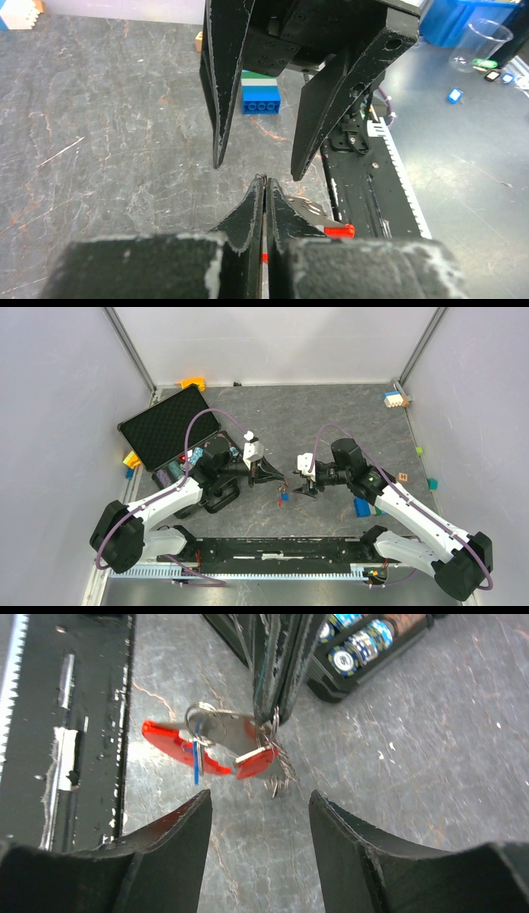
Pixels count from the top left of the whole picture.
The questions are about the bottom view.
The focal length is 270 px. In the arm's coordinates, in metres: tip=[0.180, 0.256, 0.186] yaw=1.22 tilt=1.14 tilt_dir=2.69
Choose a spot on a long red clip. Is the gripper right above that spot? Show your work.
Long red clip: pixel (167, 743)
Where the gripper would land: (231, 814)
Gap right in the picture ≈ -0.054 m
Gap up in the picture ≈ 0.034 m
Picture right, in the arm's axes = (cos(yaw), sin(yaw)) = (cos(1.22), sin(1.22)) = (0.344, 0.939)
Picture up, in the arm's axes = (-sin(yaw), cos(yaw)) = (-0.939, 0.344)
Move = gap right × picture right + gap up × picture up = -0.054 × (0.344, 0.939) + 0.034 × (-0.939, 0.344) = (-0.051, -0.039) m
Target = tip + move = (0.180, 0.256) + (-0.051, -0.039) = (0.129, 0.217) m
Distance to move = √((-0.051)² + (-0.039)²) = 0.064 m
Lined up (within 0.02 m)? 0.064 ≥ 0.02, so no
